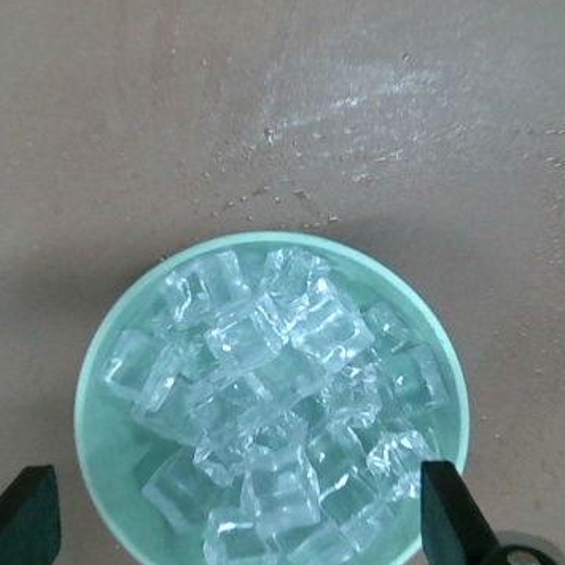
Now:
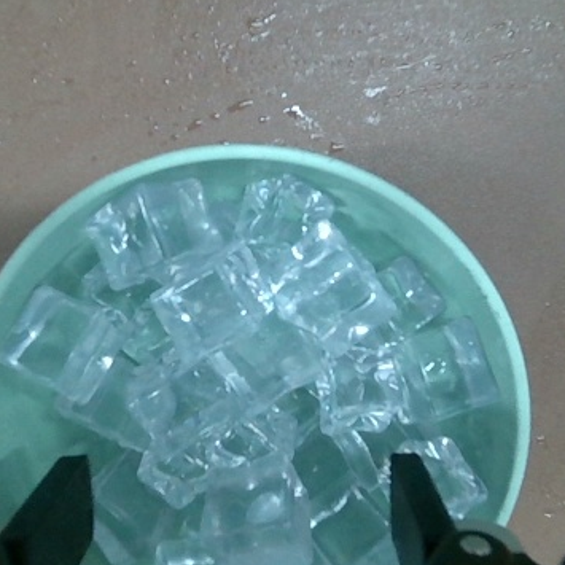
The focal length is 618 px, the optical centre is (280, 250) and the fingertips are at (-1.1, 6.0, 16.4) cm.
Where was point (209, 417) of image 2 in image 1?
[244, 420]
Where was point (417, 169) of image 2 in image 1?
[393, 233]
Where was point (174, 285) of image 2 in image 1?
[219, 326]
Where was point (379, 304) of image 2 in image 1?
[362, 336]
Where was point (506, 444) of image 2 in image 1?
[455, 433]
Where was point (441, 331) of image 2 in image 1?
[409, 354]
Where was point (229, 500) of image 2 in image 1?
[260, 479]
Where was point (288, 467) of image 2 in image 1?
[301, 454]
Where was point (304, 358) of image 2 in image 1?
[311, 376]
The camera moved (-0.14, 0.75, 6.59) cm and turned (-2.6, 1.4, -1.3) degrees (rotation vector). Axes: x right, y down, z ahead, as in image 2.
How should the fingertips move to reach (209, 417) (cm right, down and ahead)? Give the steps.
Same point in image 1: (244, 420)
Lens distortion: small
Corrected for the turn = (244, 420) rotated by (2.6, -1.4, 1.3) degrees = (226, 389)
Disparity in y = 389 - 417 = -28 px
Pixels from centre = 389 - 250 = 139 px
Depth = (focal length * move down - pixels from centre * move ahead) / disparity = (618 * 0.75 - 139 * 6.59) / (-28) = (463.5 - 916.01) / (-28) = -452.51 / (-28) = 16.2 cm
Right of the camera = (x - centre x) * depth / focal length = (209 - 280) * 16.2 / 618 = -1.9 cm
Down from the camera = (y - centre y) * depth / focal length = (417 - 250) * 16.2 / 618 = 4.4 cm
From the fingertips = (right, down, depth) - fingertips = (-1.9, 4.4, 16.2) - (-1.1, 6.0, 16.4) = (-0.8, -1.6, -0.2) cm
If I closed now, would that point be between the fingertips? maybe
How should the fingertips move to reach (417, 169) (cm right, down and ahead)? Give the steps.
Same point in image 1: (393, 233)
Lens distortion: small
Corrected for the turn = (393, 233) rotated by (2.6, -1.4, 1.3) degrees = (378, 207)
Disparity in x = 378 - 417 = -39 px
Pixels from centre = 378 - 280 = 98 px
Depth = (focal length * move right - pixels from centre * move ahead) / disparity = (618 * (-0.14) - 98 * 6.59) / (-39) = (-86.52 - 645.82) / (-39) = -732.34 / (-39) = 18.8 cm
Right of the camera = (x - centre x) * depth / focal length = (417 - 280) * 18.8 / 618 = 4.2 cm
Down from the camera = (y - centre y) * depth / focal length = (169 - 250) * 18.8 / 618 = -2.5 cm
From the fingertips = (right, down, depth) - fingertips = (4.2, -2.5, 18.8) - (-1.1, 6.0, 16.4) = (5.3, -8.5, 2.4) cm
If I closed now, would that point be between the fingertips? no
